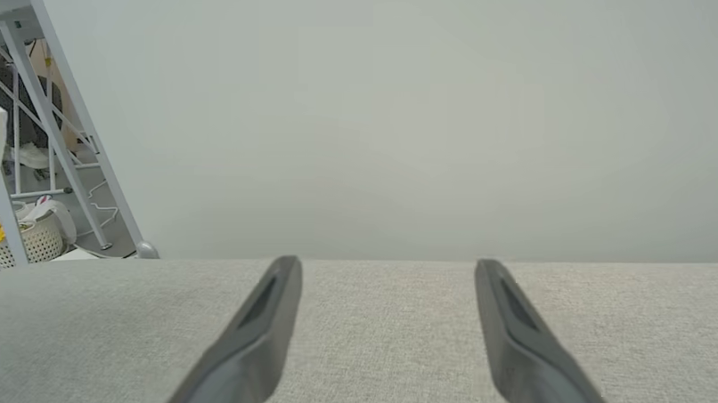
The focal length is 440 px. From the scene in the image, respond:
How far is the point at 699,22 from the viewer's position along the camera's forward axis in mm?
391

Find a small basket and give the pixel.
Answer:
[31,241]

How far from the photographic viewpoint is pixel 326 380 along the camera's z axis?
26.1 centimetres

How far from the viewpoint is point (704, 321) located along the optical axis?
269 millimetres

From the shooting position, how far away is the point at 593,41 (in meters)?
0.428

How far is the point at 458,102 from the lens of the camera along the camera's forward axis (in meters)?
0.498

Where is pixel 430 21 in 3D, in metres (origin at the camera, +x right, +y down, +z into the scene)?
(0.076, -0.190, 0.474)

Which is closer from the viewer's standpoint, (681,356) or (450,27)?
(681,356)

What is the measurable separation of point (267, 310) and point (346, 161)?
49.7 cm

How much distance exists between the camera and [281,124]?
590 mm

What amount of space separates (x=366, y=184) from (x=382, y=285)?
246 mm

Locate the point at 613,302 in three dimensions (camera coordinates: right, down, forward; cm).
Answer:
(17.9, 7.1, 29.8)

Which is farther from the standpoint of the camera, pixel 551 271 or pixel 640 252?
pixel 640 252

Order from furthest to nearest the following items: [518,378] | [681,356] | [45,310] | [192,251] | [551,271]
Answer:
[192,251], [45,310], [551,271], [681,356], [518,378]

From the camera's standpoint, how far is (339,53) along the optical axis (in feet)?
1.716

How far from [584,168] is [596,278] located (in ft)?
0.633

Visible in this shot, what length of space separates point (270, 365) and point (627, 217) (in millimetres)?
512

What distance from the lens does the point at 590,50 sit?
1.418 feet
